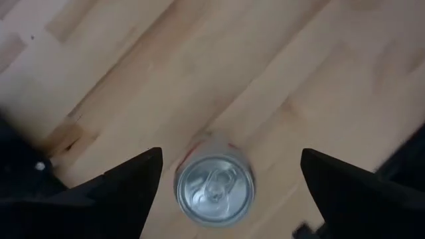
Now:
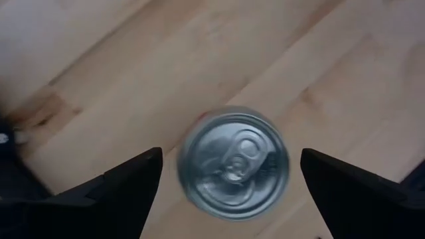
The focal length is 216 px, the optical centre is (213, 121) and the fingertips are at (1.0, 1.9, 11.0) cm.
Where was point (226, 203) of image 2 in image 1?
[211, 218]
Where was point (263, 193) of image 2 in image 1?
[238, 205]
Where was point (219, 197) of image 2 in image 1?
[206, 214]
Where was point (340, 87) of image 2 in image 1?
[317, 93]
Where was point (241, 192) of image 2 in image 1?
[221, 207]
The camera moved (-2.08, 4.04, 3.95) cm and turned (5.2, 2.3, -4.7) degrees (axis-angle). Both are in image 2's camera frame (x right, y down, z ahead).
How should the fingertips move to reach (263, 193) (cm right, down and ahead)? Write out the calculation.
In image 1: (238, 205)
Lens distortion: small
Corrected for the turn = (238, 205) rotated by (-5.2, -2.3, 4.7) degrees = (222, 230)
Shift in x = 222 - 263 = -41 px
Pixels from centre = 222 - 213 = 9 px
Depth = (focal length * move right - pixels from centre * move ahead) / shift = (216 * (-2.08) - 9 * 3.95) / (-41) = (-449.28 - 35.55) / (-41) = -484.83 / (-41) = 11.8 cm
Right of the camera = (x - centre x) * depth / focal length = (263 - 213) * 11.8 / 216 = 2.7 cm
Down from the camera = (y - centre y) * depth / focal length = (193 - 121) * 11.8 / 216 = 3.9 cm
From the fingertips = (right, down, depth) - fingertips = (2.7, 3.9, 11.8) - (1.0, 1.9, 11.0) = (1.7, 2.0, 0.8) cm
Is that point where the fingertips would close? no
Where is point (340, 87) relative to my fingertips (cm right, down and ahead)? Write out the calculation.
In image 1: (317, 93)
Lens distortion: small
Corrected for the turn = (317, 93) rotated by (-5.2, -2.3, 4.7) degrees = (307, 121)
Shift in y = 121 - 87 = 34 px
Pixels from centre = 121 - 121 = 0 px
Depth = (focal length * move down - pixels from centre * move ahead) / shift = (216 * 4.04 - 0 * 3.95) / 34 = (872.64 - 0) / 34 = 872.64 / 34 = 25.7 cm
Right of the camera = (x - centre x) * depth / focal length = (340 - 213) * 25.7 / 216 = 15.1 cm
Down from the camera = (y - centre y) * depth / focal length = (87 - 121) * 25.7 / 216 = -4.0 cm
From the fingertips = (right, down, depth) - fingertips = (15.1, -4.0, 25.7) - (1.0, 1.9, 11.0) = (14.1, -5.9, 14.7) cm
Is that point where the fingertips would close? no
